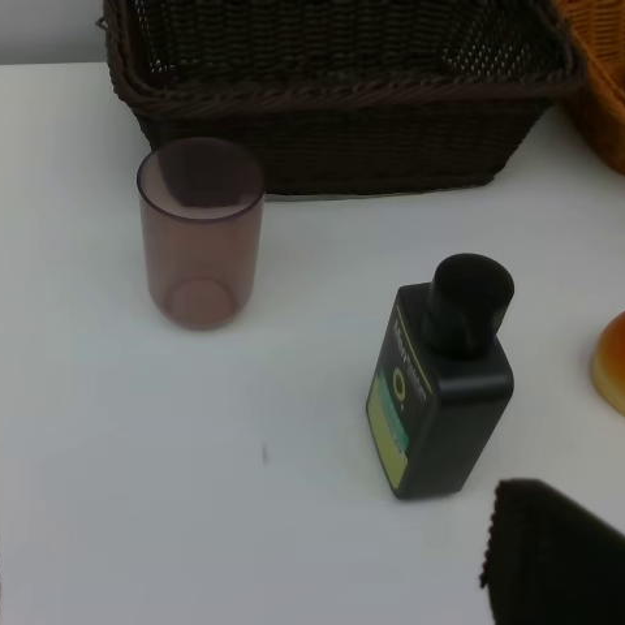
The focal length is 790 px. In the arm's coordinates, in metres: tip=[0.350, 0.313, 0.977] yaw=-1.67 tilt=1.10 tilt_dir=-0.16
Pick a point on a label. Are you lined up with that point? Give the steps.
Label: pixel (401, 389)
Where the gripper would land if it went straight down: below the picture
Error right in the picture: about 0.104 m
Error up in the picture: about 0.156 m
Picture right, in the arm's axes = (cos(yaw), sin(yaw)) = (cos(-1.67), sin(-1.67)) = (-0.099, -0.995)
Picture up, in the arm's axes = (-sin(yaw), cos(yaw)) = (0.995, -0.099)
Move = error right * picture right + error up * picture up = 0.104 * (-0.099, -0.995) + 0.156 * (0.995, -0.099) = (0.145, -0.119) m
New position = tip + move = (0.350, 0.313) + (0.145, -0.119) = (0.495, 0.194) m
Distance to move = sqrt(0.145^2 + (-0.119)^2) = 0.188 m
Lined up (within 0.02 m)? 0.188 >= 0.02, so no
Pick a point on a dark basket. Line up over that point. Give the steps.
Dark basket: pixel (352, 97)
Where the gripper would land if it went straight down: below the picture
Error right in the picture: about 0.095 m
Error up in the picture: about 0.338 m
Picture right, in the arm's axes = (cos(yaw), sin(yaw)) = (cos(-1.67), sin(-1.67)) = (-0.099, -0.995)
Picture up, in the arm's axes = (-sin(yaw), cos(yaw)) = (0.995, -0.099)
Move = error right * picture right + error up * picture up = 0.095 * (-0.099, -0.995) + 0.338 * (0.995, -0.099) = (0.327, -0.128) m
New position = tip + move = (0.350, 0.313) + (0.327, -0.128) = (0.677, 0.185) m
Distance to move = sqrt(0.327^2 + (-0.128)^2) = 0.351 m
Lined up to begin with (within 0.02 m)? 0.351 >= 0.02, so no
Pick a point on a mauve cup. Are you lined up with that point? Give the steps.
Mauve cup: pixel (202, 185)
Where the gripper would land if it went straight down: below the picture
Error right in the picture: about 0.009 m
Error up in the picture: about 0.281 m
Picture right, in the arm's axes = (cos(yaw), sin(yaw)) = (cos(-1.67), sin(-1.67)) = (-0.099, -0.995)
Picture up, in the arm's axes = (-sin(yaw), cos(yaw)) = (0.995, -0.099)
Move = error right * picture right + error up * picture up = 0.009 * (-0.099, -0.995) + 0.281 * (0.995, -0.099) = (0.279, -0.037) m
New position = tip + move = (0.350, 0.313) + (0.279, -0.037) = (0.629, 0.276) m
Distance to move = sqrt(0.279^2 + (-0.037)^2) = 0.281 m
Lined up (within 0.02 m)? 0.281 >= 0.02, so no
